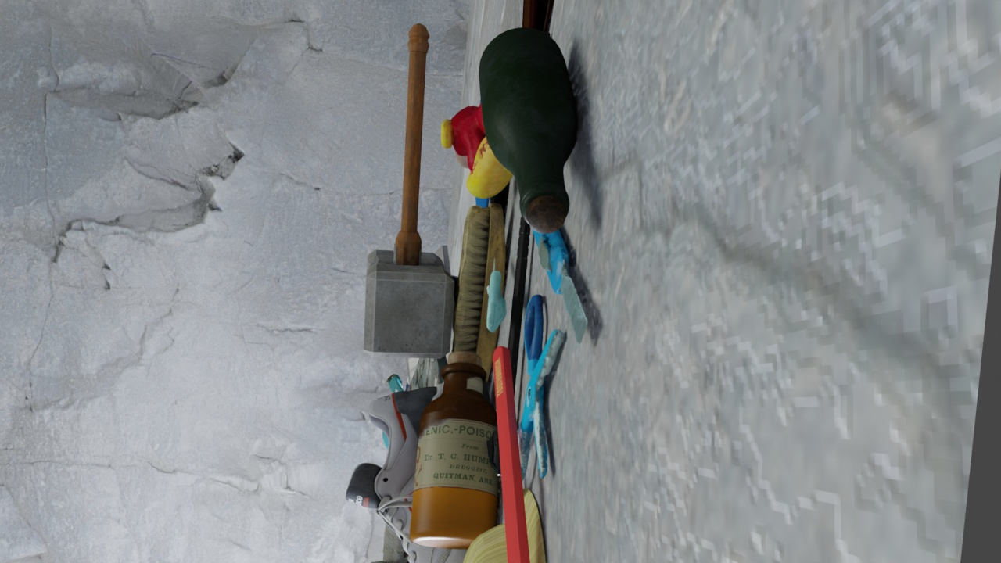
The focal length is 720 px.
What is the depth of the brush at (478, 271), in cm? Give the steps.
Edges: (498, 203), (481, 365)
Real size across the view ≈ 15.9 cm
Apparent size = sqrt((498 - 481)^2 + (365 - 203)^2) = 163 px
Depth = focal length * real size / apparent size = 720 * 15.9 / 163 = 70.2 cm
